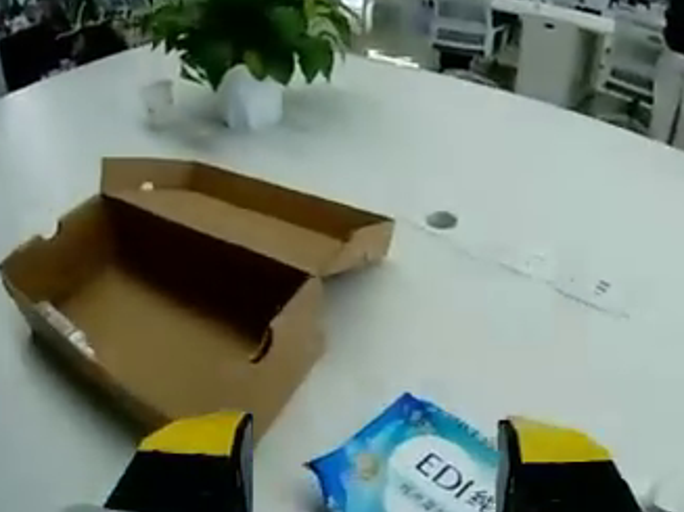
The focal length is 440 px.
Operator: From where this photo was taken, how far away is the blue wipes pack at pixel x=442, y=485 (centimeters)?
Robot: 24.7 cm
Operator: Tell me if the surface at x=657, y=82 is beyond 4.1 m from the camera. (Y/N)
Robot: N
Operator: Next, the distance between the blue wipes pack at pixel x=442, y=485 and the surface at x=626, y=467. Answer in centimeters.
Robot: 16.2 cm
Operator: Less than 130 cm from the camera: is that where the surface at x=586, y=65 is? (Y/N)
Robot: N
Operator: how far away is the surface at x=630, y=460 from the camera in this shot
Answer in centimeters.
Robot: 27.0 cm
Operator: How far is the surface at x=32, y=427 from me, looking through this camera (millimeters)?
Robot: 302 mm
